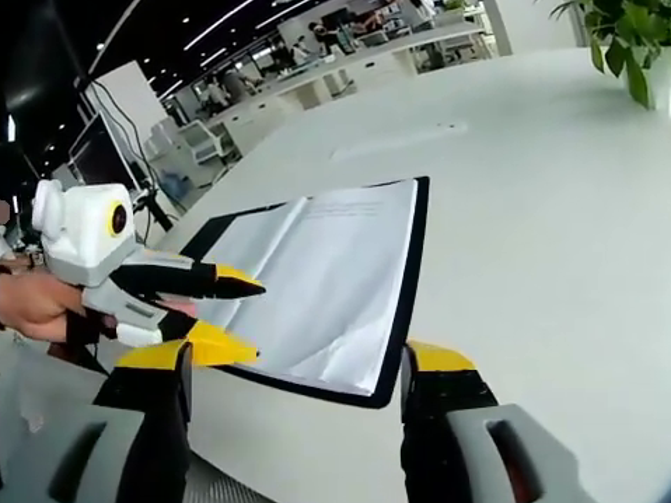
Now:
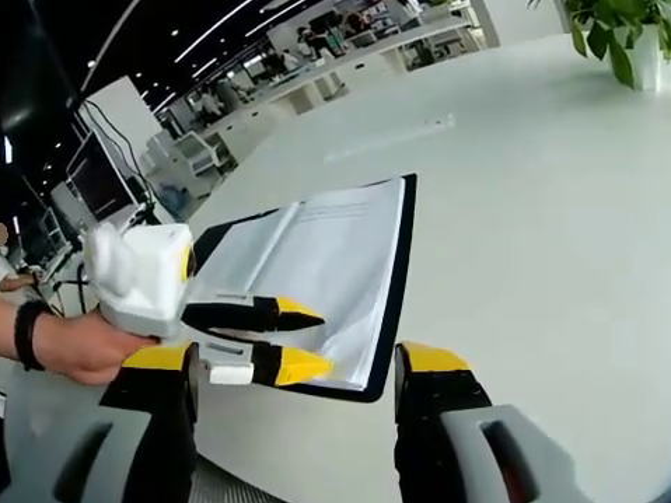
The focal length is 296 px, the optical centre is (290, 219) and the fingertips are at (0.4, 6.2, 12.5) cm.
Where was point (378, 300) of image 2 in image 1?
[389, 303]
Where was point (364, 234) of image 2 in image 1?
[376, 233]
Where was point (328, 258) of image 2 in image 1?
[338, 255]
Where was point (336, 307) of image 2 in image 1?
[345, 306]
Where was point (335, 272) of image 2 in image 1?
[345, 270]
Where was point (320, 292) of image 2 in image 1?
[328, 289]
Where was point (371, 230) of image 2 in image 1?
[383, 229]
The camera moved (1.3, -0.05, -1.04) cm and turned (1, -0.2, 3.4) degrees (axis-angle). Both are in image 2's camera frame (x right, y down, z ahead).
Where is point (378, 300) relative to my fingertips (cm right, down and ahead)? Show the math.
Match in image 1: (389, 303)
Lens distortion: too large to triangulate
Estimated depth ≈ 25.2 cm
Right of the camera ≈ 8.0 cm
Down from the camera ≈ 7.3 cm
Offset = (right, down, depth) - fingertips = (8.0, 7.3, 25.2) - (0.4, 6.2, 12.5) = (7.6, 1.1, 12.7) cm
If I closed now, would that point be between the fingertips? no
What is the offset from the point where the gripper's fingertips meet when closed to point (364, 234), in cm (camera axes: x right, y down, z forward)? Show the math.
Match in image 1: (376, 233)
Lens distortion: small
Without the rotation = (376, 233) rotated by (-1, 0.2, -3.4) degrees = (378, 233)
Parallax in x = 378 - 364 = 14 px
Pixels from centre = 378 - 290 = 88 px
Depth = (focal length × move right - pixels from centre × move ahead) / parallax = (296 × 1.3 - 88 × (-1.04)) / 14 = (384.8 - (-91.52)) / 14 = 476.32 / 14 = 34.0 cm
Right of the camera ≈ 8.7 cm
Down from the camera ≈ 1.8 cm
Offset = (right, down, depth) - fingertips = (8.7, 1.8, 34.0) - (0.4, 6.2, 12.5) = (8.3, -4.4, 21.5) cm
If I closed now, would that point be between the fingertips? no
